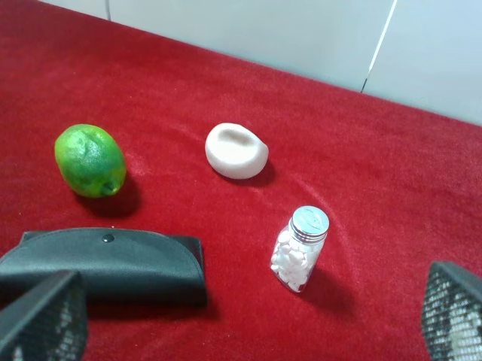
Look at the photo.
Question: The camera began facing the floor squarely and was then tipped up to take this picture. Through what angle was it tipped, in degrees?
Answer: 43 deg.

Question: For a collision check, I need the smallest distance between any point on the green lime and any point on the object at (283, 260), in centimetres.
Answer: 16.6 cm.

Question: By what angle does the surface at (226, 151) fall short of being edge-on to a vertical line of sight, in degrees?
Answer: 67 deg.

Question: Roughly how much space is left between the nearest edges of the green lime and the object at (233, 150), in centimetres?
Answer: 9.1 cm.

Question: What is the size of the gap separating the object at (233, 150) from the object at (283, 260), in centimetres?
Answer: 11.5 cm.

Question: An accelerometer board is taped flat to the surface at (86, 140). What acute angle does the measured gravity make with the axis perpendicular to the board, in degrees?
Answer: 3 deg.

